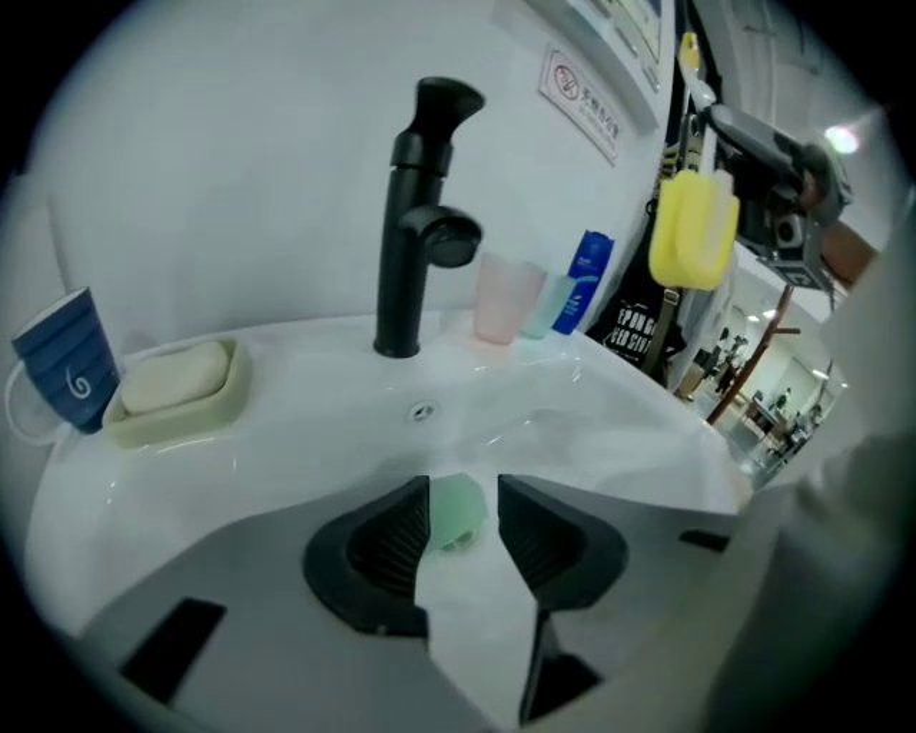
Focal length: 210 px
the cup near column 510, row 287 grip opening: 6.7 centimeters
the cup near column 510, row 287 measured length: 9.6 centimeters
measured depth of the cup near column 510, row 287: 22.5 centimeters
